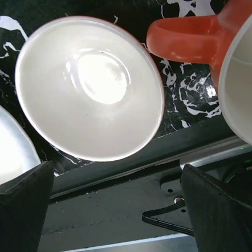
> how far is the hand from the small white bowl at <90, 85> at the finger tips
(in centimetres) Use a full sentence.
The distance separating the small white bowl at <90, 85> from the fingertips is 9.8 cm.
